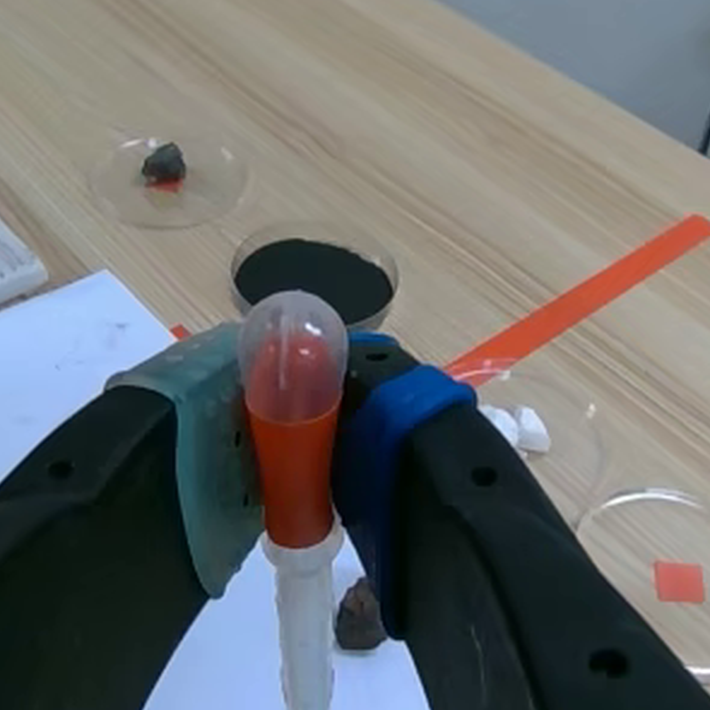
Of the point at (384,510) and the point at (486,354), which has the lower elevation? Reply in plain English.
The one that's lower is the point at (486,354).
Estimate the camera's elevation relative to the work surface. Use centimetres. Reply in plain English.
The camera is 34.7 cm above the work surface.
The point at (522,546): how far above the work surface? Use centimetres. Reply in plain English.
The point at (522,546) is 28.2 cm above the work surface.
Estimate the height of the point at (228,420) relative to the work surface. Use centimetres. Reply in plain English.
Relative to the work surface, the height of the point at (228,420) is 26.5 cm.
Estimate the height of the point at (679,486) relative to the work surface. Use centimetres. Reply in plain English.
Measured up from the work surface, the point at (679,486) is at 0.0 cm.
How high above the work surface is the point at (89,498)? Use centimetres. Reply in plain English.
The point at (89,498) is 27.7 cm above the work surface.
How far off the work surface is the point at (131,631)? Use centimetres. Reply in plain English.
Relative to the work surface, the height of the point at (131,631) is 26.2 cm.
